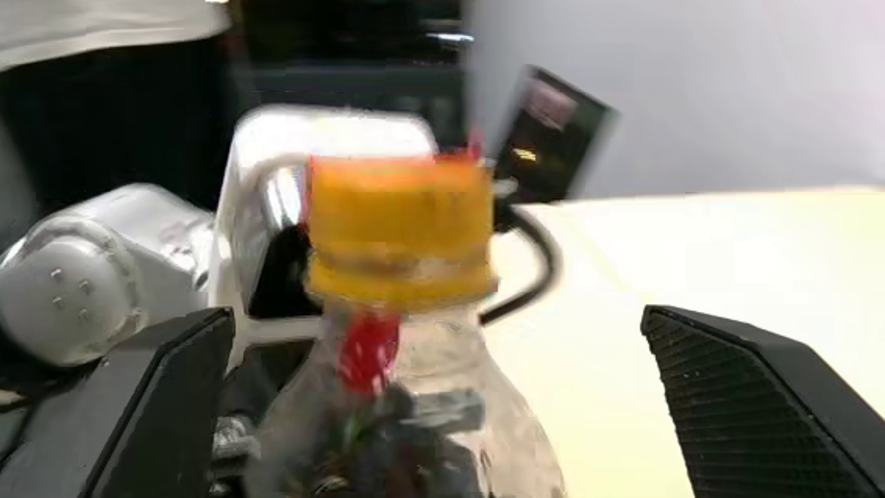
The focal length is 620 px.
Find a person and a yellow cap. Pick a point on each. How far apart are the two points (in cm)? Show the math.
Person: at (75, 35), depth ≈ 84.4 cm
Yellow cap: at (401, 231), depth ≈ 7.7 cm
Offset in the image plane ≈ 53.5 cm
Depth offset = 84.4 - 7.7 = 76.7 cm
Distance = sqrt(offset in the image plane^2 + depth offset^2) = sqrt(53.5^2 + 76.7^2) = 93.5 cm
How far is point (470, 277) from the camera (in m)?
0.082
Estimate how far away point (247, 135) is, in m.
0.123
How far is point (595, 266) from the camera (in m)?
0.554
